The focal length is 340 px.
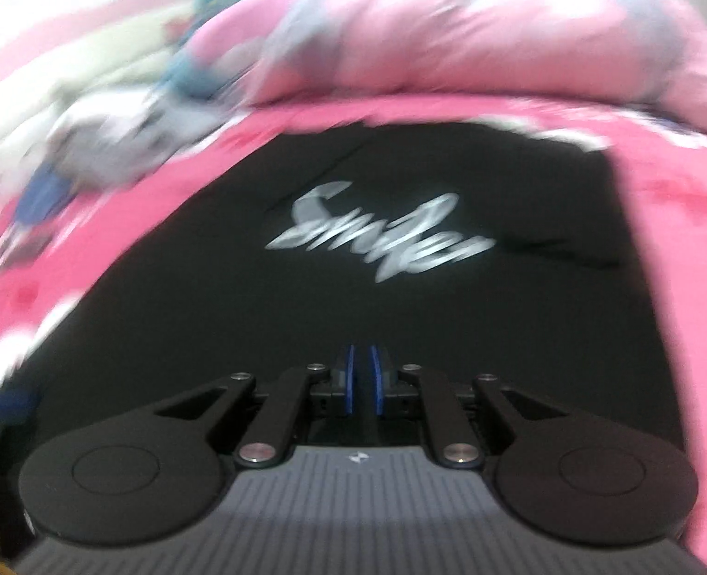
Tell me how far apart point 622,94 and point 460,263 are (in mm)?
529

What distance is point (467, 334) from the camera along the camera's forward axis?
0.180 m

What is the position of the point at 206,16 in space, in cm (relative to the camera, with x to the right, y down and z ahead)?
(-37.8, -67.5, 61.3)

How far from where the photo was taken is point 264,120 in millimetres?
553

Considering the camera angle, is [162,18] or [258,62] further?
[162,18]

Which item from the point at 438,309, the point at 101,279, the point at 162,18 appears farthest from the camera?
the point at 162,18

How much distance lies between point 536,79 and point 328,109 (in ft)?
1.142

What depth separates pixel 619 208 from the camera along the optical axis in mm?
228

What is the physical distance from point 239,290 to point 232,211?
0.120m

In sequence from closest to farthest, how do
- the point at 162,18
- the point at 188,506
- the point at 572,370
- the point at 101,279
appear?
the point at 188,506 → the point at 572,370 → the point at 101,279 → the point at 162,18

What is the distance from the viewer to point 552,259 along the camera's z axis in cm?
20.8

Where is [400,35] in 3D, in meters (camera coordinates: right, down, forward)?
(0.071, -0.387, 0.429)

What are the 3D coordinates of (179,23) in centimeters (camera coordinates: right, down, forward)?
(-70.4, -103.5, 94.5)

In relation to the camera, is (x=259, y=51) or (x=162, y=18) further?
(x=162, y=18)

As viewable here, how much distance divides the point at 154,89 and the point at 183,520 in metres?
0.798

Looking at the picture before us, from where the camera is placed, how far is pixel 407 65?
0.468 metres

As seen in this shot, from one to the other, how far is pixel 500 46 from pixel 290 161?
1.200ft

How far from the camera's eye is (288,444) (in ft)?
0.204

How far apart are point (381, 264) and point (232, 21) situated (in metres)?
0.632

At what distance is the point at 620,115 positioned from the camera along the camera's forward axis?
38.8cm

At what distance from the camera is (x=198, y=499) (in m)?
0.045

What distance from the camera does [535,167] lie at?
285 mm

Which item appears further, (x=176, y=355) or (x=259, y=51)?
(x=259, y=51)
